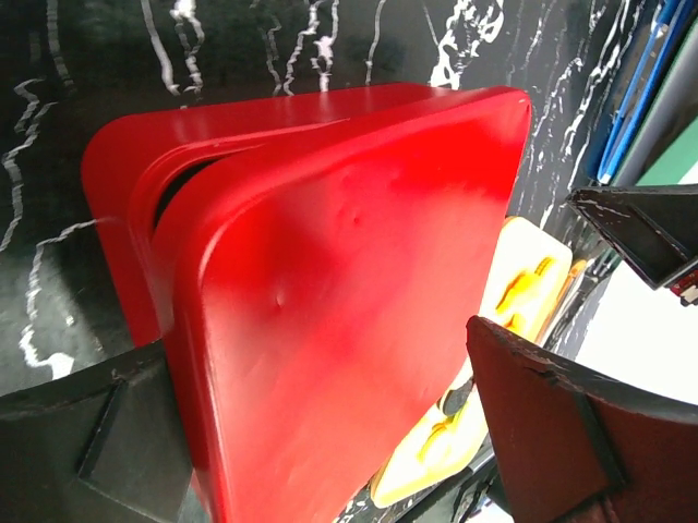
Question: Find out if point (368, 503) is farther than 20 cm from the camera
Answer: Yes.

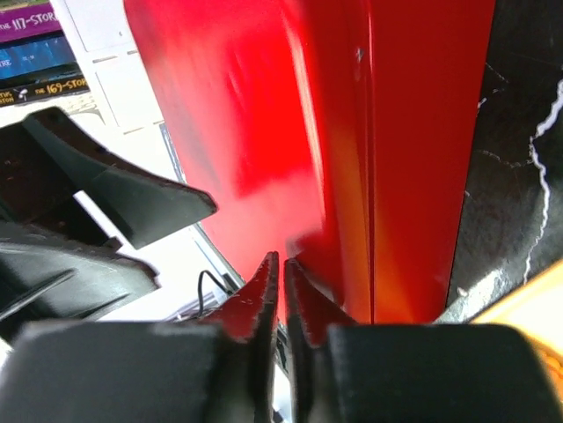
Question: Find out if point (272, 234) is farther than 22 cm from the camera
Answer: No.

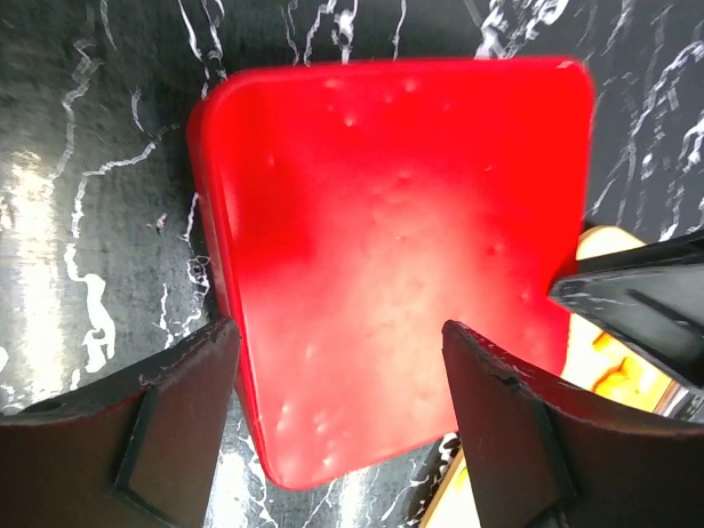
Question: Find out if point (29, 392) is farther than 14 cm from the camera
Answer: Yes.

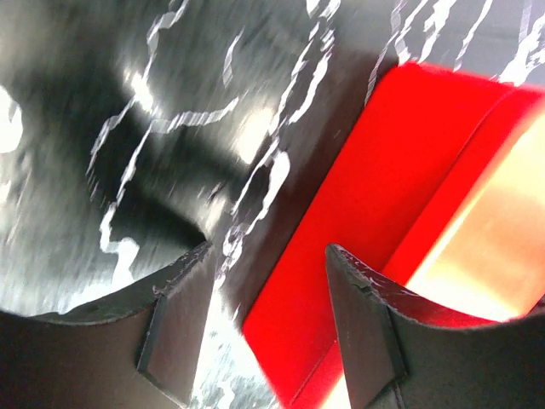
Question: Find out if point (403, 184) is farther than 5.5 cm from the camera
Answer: Yes.

